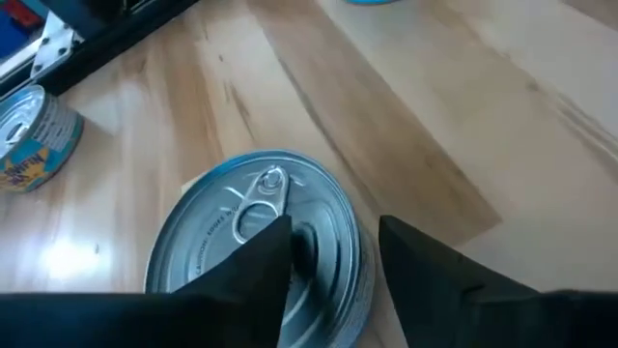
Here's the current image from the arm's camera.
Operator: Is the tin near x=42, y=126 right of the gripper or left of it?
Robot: Left.
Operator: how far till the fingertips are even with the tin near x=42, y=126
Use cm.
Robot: ~13.8 cm.
